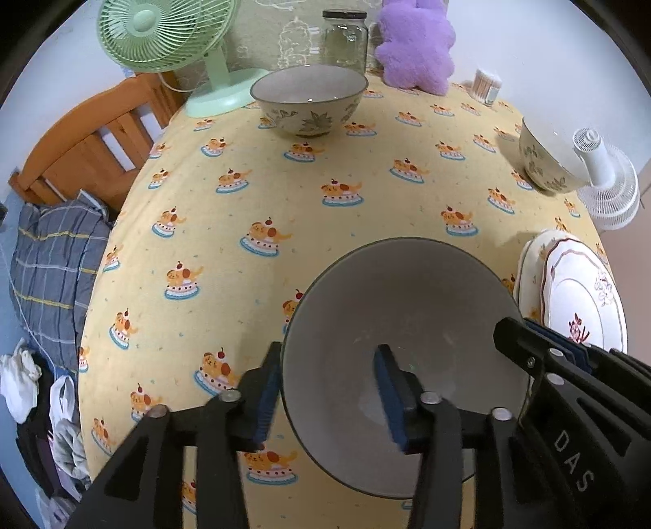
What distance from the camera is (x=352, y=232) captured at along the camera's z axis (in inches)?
8.00

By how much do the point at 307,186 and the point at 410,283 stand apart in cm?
14.8

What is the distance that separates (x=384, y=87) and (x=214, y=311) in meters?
0.41

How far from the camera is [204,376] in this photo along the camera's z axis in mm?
161

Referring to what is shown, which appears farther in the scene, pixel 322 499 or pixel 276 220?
pixel 276 220

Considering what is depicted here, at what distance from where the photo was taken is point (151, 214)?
21.7 centimetres

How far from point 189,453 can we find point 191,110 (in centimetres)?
45.9

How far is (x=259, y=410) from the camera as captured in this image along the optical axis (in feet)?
0.23

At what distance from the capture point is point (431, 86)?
297mm

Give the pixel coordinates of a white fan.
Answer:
(606, 183)

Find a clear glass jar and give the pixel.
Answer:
(346,39)

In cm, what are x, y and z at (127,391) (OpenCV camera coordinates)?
(-17.5, 9.3, 15.0)

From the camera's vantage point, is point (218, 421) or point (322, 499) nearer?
point (218, 421)

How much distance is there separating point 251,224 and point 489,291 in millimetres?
189

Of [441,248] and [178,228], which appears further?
[178,228]

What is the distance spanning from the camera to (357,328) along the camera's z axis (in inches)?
4.82

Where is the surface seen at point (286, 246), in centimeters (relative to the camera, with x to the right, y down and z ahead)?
(-3.4, -3.1, 19.9)

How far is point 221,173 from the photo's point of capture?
0.23m

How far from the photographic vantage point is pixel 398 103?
29.0 cm

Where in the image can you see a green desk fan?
(171, 36)

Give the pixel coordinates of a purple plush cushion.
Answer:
(414,44)

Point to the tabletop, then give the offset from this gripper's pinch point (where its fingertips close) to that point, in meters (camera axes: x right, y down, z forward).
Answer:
(325, 227), offset (-0.002, -0.082, 0.075)
